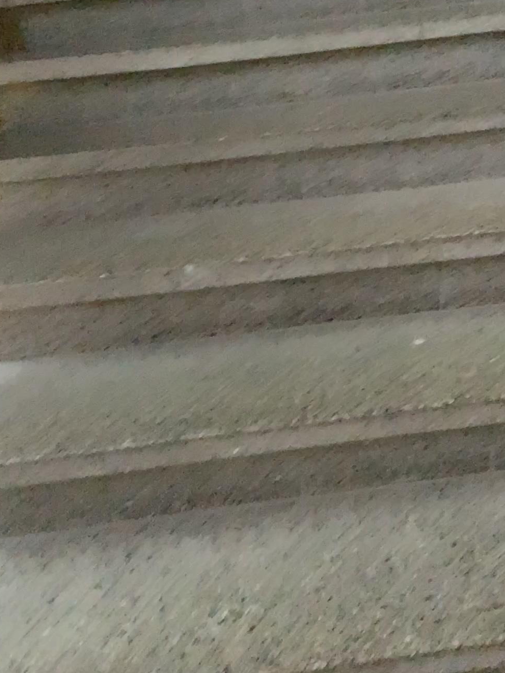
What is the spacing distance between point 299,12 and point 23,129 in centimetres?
75

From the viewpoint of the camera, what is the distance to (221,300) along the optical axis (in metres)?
1.54

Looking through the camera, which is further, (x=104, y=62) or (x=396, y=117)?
(x=104, y=62)

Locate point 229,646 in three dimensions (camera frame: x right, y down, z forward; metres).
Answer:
(-0.03, 0.39, 1.09)

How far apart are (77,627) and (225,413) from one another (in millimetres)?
373

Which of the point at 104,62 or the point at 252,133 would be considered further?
the point at 104,62

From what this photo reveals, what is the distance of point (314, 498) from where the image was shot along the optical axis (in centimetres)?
135

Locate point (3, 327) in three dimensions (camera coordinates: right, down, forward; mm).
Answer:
(-456, -17, 1532)

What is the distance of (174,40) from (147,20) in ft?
0.43

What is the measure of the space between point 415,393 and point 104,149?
0.89 m

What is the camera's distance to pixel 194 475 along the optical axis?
4.35 ft

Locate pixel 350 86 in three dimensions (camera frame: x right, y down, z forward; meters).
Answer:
(0.23, -0.58, 1.88)

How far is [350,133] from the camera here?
172 cm

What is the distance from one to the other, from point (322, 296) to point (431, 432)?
36cm

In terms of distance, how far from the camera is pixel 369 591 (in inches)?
45.1

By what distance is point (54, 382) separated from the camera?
57.8 inches

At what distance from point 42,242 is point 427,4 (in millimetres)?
1125

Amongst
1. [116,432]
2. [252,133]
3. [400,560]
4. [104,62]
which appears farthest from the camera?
[104,62]

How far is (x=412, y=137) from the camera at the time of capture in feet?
5.62

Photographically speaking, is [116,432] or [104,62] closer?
[116,432]

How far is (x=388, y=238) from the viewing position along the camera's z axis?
4.89ft

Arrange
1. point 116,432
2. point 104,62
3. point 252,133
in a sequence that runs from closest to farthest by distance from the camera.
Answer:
point 116,432 → point 252,133 → point 104,62

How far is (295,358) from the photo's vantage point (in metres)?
1.46
